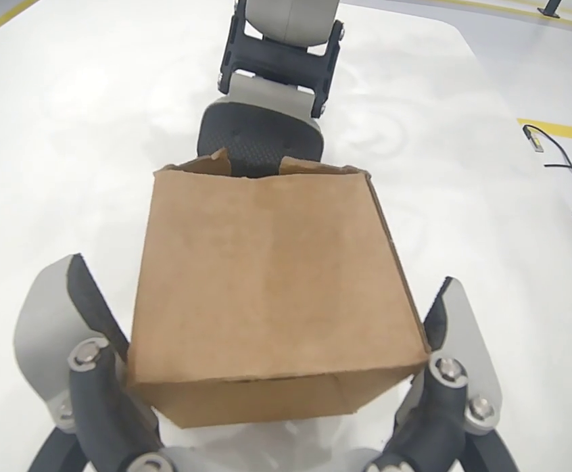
distance to pixel (111, 34) minus distance to pixel (32, 196) (millimetres) = 164
viewer distance to the carton located at (265, 226) (millimetres) = 107
distance from camera to pixel (124, 240) (millimetres) = 196
nearer the camera, pixel (225, 37) or pixel (524, 111) = pixel (225, 37)
pixel (258, 193) depth estimate (millimetres) = 117
pixel (481, 389) camera range (millimetres) = 81
